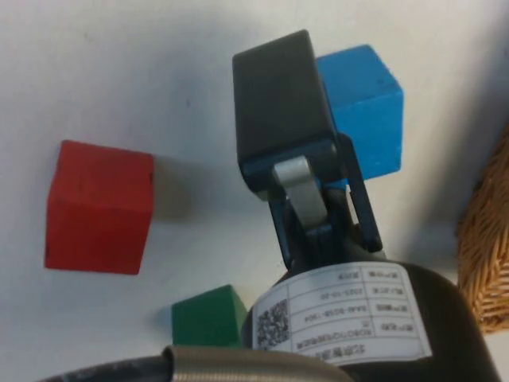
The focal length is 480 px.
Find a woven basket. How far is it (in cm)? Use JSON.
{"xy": [483, 235], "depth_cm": 30.7}
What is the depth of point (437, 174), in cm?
32.6
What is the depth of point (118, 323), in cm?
37.8
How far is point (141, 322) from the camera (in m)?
0.38
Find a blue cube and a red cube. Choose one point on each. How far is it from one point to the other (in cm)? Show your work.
Blue cube: pixel (364, 95), depth ~ 22.3 cm
Red cube: pixel (99, 199), depth ~ 24.1 cm
Difference in the image plane ~ 13.6 cm
Depth difference = 24.1 - 22.3 = 1.8 cm
Straight-line distance = sqrt(difference in the image plane**2 + depth difference**2) = sqrt(13.6**2 + 1.8**2) = 13.7 cm
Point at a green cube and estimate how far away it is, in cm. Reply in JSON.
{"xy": [209, 318], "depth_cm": 35.3}
